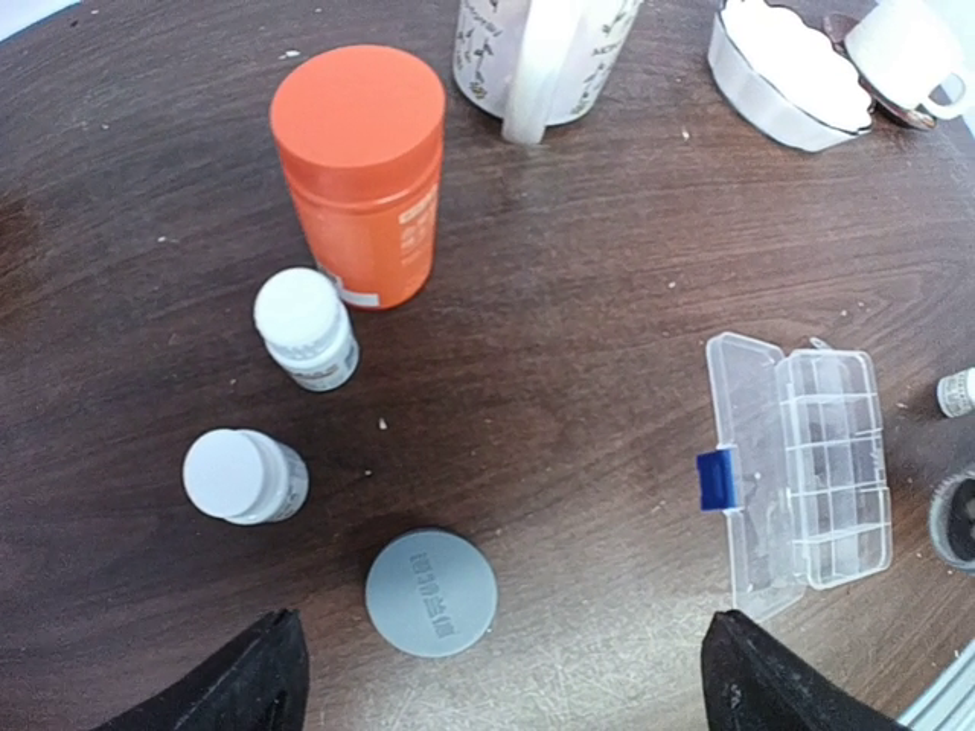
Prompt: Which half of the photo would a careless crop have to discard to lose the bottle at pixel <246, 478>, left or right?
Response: Left

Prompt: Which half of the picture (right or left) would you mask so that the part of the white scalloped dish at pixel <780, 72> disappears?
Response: Right

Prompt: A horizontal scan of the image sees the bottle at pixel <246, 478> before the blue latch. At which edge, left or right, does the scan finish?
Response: Right

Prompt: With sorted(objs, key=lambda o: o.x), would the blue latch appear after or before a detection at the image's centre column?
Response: After

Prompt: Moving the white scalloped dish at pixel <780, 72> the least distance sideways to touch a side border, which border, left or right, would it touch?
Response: Right

